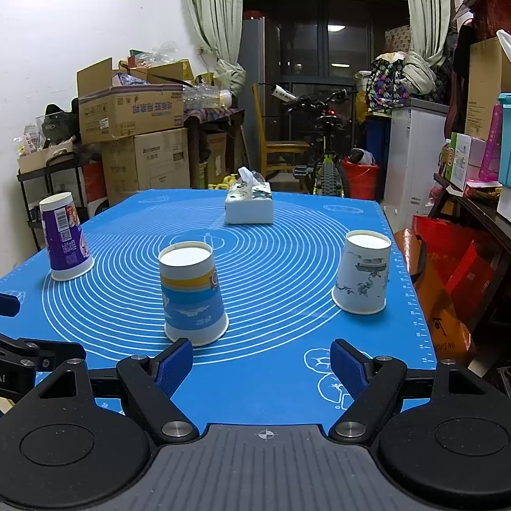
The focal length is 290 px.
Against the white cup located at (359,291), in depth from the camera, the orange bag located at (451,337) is farther.
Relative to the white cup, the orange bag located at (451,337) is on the right in the image.
